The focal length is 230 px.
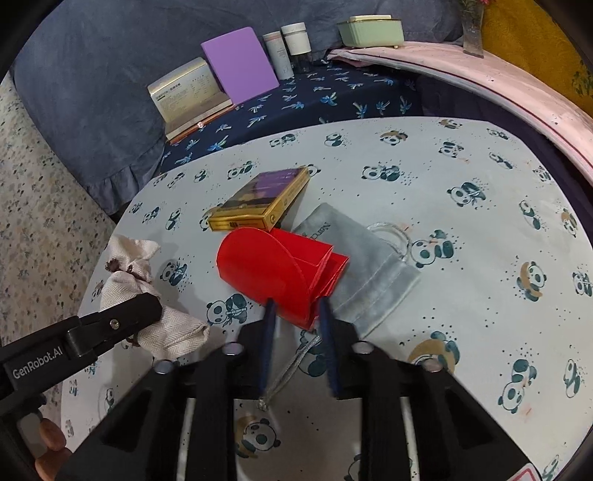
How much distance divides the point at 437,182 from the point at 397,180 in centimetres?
3.8

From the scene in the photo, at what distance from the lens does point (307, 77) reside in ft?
1.938

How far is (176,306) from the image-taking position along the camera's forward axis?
0.570ft

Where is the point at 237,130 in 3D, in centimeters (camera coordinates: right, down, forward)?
(-12.8, -25.2, 43.0)

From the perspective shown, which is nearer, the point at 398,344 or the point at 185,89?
the point at 398,344

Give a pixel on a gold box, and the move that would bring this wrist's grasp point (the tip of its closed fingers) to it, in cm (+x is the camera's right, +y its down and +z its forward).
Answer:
(261, 200), offset (-2.7, -7.1, 3.0)

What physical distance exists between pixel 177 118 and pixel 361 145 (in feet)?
2.002

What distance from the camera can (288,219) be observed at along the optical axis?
193 millimetres

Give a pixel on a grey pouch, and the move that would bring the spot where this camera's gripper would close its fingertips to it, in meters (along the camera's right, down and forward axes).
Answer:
[365, 270], offset (0.041, -0.023, 0.012)

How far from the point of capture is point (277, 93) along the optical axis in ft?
1.750

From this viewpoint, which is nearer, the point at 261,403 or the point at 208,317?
the point at 261,403

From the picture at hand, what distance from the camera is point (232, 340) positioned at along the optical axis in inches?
5.64

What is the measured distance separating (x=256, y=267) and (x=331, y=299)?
0.160 ft

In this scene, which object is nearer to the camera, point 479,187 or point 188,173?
point 479,187

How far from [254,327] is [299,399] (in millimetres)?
59

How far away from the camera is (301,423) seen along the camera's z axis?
0.102 metres

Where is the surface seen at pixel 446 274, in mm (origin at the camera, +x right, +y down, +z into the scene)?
(97, 17, 128)

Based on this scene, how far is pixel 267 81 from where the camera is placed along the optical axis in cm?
55.1

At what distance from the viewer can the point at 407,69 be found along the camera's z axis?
0.375 m

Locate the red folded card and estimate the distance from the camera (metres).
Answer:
(274, 266), 0.124 metres
